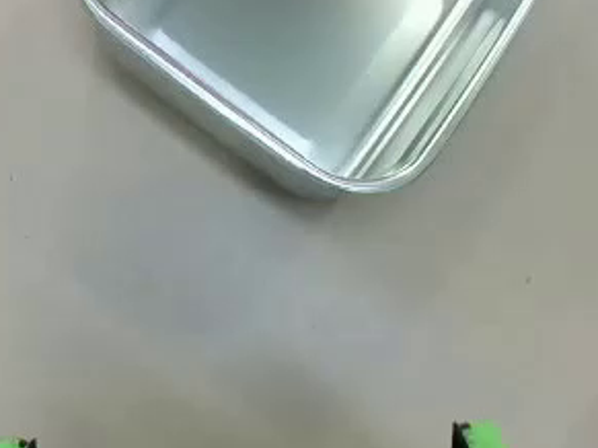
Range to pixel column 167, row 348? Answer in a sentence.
The distance from the camera to pixel column 167, row 348 is 24.4 cm.

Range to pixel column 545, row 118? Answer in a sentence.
The distance from the camera to pixel column 545, row 118 is 29.5 cm.

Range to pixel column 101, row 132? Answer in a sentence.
The distance from the camera to pixel column 101, row 132 is 25.0 cm.

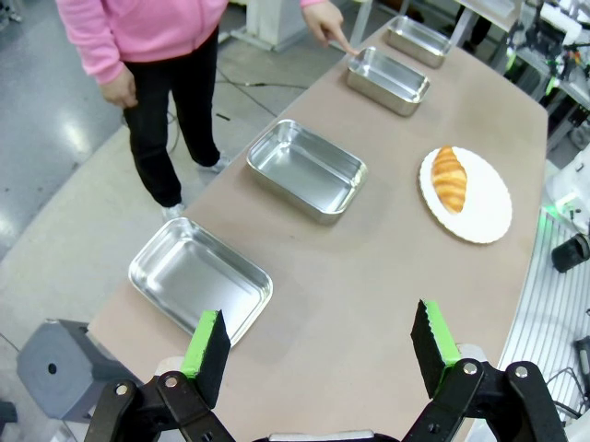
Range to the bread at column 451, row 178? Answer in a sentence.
The distance from the camera to the bread at column 451, row 178 is 58.1 cm.

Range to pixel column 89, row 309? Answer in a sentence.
The distance from the camera to pixel column 89, row 309 is 128.2 cm.

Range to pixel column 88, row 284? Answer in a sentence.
The distance from the camera to pixel column 88, row 284 is 132.8 cm.

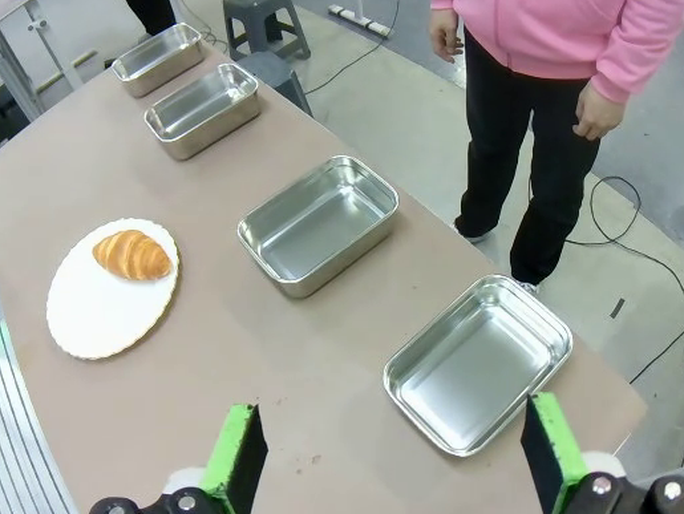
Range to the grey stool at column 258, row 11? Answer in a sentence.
The distance from the camera to the grey stool at column 258, row 11 is 203.4 cm.

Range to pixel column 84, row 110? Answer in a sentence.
The distance from the camera to pixel column 84, row 110 is 89.0 cm.

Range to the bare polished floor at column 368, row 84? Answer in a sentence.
The distance from the camera to the bare polished floor at column 368, row 84 is 223.5 cm.

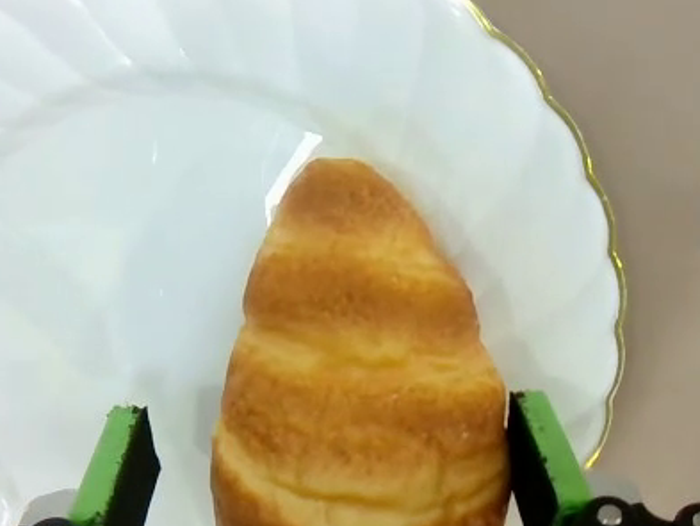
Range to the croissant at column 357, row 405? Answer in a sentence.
The distance from the camera to the croissant at column 357, row 405 is 11.4 cm.

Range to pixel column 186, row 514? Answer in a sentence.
The distance from the camera to pixel column 186, row 514 is 16.9 cm.

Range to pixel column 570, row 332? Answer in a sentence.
The distance from the camera to pixel column 570, row 332 is 14.8 cm.

